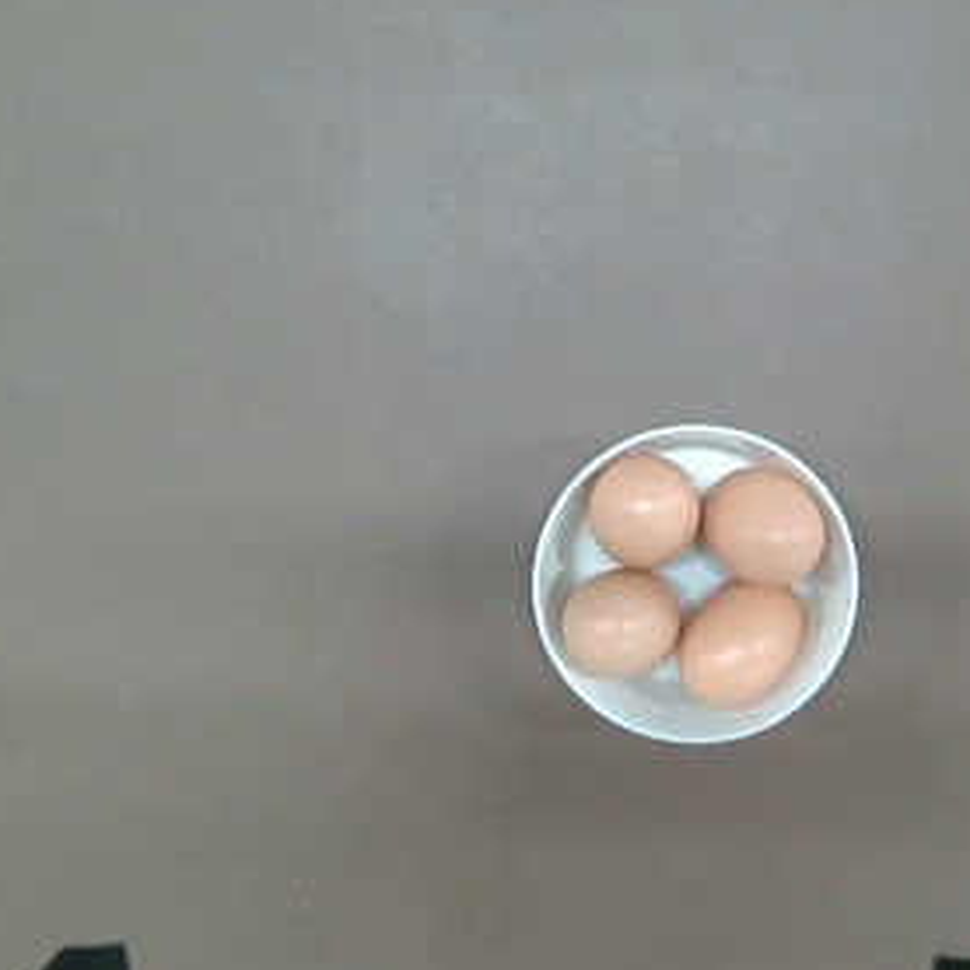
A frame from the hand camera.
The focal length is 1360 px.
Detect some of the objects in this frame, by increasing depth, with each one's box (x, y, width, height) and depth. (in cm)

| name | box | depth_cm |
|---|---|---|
| brown egg | [588, 455, 112, 112] | 48.6 |
| brown egg | [704, 466, 122, 119] | 49.1 |
| brown egg | [560, 571, 119, 108] | 49.5 |
| brown egg | [679, 581, 126, 126] | 49.6 |
| white bowl | [532, 424, 326, 322] | 51.0 |

